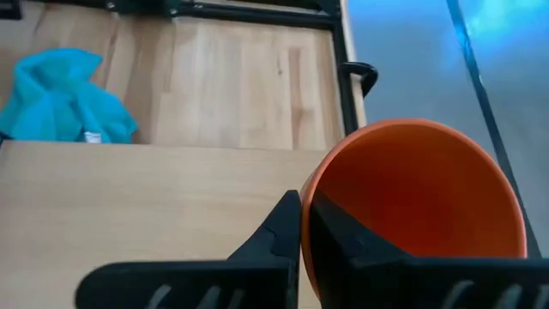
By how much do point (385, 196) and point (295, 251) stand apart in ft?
0.309

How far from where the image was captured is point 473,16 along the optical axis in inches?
79.95

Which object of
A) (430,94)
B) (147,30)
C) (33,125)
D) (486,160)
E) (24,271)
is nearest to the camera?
(486,160)

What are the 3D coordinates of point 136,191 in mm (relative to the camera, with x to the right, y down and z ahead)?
(-141, 36, 274)

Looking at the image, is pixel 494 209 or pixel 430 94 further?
pixel 430 94

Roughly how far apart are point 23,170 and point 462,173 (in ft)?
1.161

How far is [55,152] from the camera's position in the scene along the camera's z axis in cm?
27.4

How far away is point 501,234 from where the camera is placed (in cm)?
10.6

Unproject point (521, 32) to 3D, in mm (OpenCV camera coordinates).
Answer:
(1797, -912, 2040)

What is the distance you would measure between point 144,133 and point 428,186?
427mm

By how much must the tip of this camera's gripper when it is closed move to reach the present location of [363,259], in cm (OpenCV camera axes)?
(0.7, 0.3, -5.1)

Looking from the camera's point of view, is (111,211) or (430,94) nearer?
(111,211)

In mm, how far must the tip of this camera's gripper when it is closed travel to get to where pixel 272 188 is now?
189

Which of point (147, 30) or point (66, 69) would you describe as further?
point (147, 30)

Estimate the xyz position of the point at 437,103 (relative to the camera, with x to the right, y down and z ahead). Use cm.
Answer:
(99.5, -32.6, 173.2)

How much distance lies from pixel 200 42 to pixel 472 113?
1.833 meters

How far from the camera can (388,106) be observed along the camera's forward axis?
1.670 meters

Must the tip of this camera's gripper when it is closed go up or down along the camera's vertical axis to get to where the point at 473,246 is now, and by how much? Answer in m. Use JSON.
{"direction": "down", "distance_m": 0.019}

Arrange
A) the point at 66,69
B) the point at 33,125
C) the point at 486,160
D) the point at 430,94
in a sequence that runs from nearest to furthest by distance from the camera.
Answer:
the point at 486,160 → the point at 33,125 → the point at 66,69 → the point at 430,94

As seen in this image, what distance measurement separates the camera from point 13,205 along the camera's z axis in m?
0.252

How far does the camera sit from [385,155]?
12.7 cm

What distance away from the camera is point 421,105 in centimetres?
171.1

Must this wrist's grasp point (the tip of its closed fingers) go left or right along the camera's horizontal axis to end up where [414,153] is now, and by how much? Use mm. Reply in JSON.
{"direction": "right", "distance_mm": 49}

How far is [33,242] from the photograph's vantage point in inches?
9.62

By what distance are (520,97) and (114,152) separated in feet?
7.712

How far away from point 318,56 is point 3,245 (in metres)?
0.529

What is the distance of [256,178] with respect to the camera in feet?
0.976
